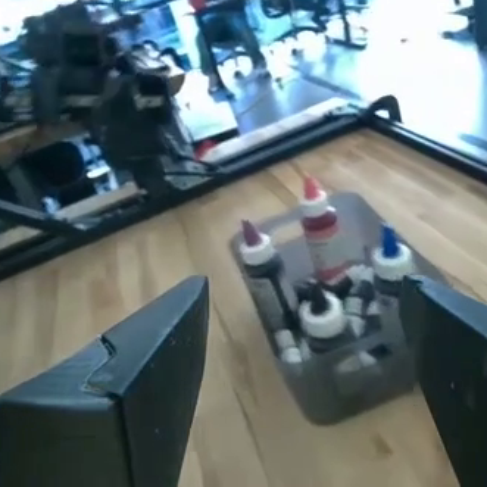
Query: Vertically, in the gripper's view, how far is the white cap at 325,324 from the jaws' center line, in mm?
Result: 119 down
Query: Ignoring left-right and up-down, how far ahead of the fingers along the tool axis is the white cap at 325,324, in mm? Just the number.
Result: 176
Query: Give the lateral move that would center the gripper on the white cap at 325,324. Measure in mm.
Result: 25 to the right
